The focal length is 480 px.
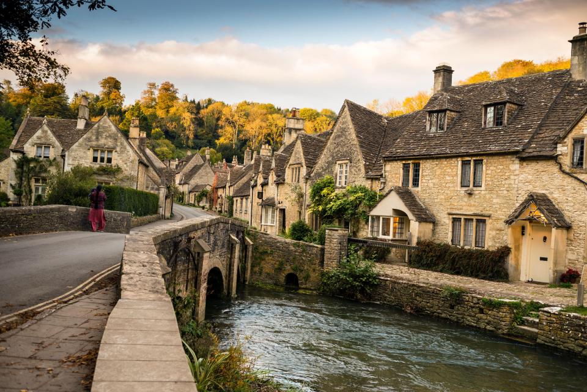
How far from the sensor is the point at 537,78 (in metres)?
26.0

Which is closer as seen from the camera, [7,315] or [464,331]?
[7,315]

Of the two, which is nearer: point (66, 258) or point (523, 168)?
point (66, 258)

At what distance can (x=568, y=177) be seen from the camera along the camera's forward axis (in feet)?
67.9

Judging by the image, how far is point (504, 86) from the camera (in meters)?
26.9

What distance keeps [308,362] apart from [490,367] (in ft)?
17.6

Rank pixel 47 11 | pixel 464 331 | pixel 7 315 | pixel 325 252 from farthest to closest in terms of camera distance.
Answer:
1. pixel 325 252
2. pixel 464 331
3. pixel 47 11
4. pixel 7 315

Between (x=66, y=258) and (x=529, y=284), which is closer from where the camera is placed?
(x=66, y=258)

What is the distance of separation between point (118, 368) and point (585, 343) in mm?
15393

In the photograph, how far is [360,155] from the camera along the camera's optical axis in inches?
1209

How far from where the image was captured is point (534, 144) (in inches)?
876

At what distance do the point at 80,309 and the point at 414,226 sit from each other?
20806 mm

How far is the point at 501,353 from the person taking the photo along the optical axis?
15.6 metres

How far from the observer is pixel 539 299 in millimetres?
17547

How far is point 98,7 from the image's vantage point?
891cm

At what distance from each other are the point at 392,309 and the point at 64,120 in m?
40.8

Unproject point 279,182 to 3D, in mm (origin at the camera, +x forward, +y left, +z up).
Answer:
(38656, 1105, 1056)

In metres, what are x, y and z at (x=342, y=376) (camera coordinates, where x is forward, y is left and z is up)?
(12.99, -1.33, -4.88)

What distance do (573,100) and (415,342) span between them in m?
14.6

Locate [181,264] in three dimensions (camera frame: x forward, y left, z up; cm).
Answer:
(1512, 351, -216)

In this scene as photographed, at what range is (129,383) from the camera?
3.61 meters

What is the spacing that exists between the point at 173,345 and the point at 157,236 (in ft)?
25.4

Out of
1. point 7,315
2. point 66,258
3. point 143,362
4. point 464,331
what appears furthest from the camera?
point 464,331
